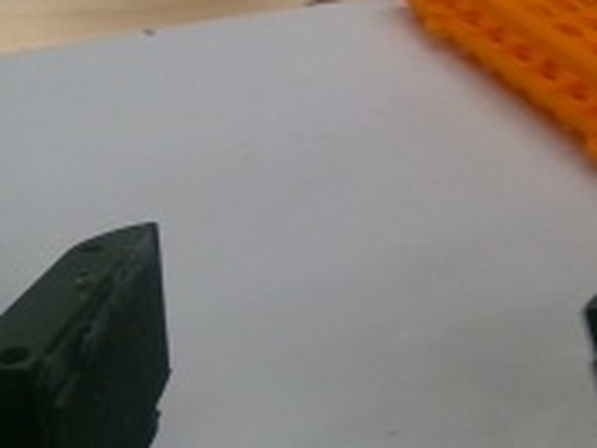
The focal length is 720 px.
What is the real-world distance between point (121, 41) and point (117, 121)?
0.252ft

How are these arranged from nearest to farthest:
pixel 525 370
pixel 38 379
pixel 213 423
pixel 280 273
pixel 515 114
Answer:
pixel 38 379
pixel 213 423
pixel 525 370
pixel 280 273
pixel 515 114

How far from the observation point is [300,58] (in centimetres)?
42.7

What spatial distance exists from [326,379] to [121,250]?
0.178 m

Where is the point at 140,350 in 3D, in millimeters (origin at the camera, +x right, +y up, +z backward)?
(-20, -16, -93)

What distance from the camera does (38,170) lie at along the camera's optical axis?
1.078 ft

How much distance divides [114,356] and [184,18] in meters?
0.433

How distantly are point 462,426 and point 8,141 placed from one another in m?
0.239

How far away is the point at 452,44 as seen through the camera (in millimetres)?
459

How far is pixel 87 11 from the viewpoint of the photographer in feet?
1.573

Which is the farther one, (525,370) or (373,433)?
(525,370)

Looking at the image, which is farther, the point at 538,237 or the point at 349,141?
the point at 349,141

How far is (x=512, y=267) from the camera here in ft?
1.038

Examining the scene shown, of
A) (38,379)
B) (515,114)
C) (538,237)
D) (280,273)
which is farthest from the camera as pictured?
(515,114)

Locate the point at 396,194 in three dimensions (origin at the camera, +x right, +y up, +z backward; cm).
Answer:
(4.7, 1.4, -34.4)

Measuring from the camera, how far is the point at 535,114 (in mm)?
412

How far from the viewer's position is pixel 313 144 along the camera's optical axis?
14.43 inches

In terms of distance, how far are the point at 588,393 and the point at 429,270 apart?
0.268 feet

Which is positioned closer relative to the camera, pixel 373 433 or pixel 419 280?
pixel 373 433

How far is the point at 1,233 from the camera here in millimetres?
297

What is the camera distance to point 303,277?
0.298 m

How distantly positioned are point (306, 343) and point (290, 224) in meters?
0.067

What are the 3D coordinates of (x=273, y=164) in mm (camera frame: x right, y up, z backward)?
(-11, 28, -351)
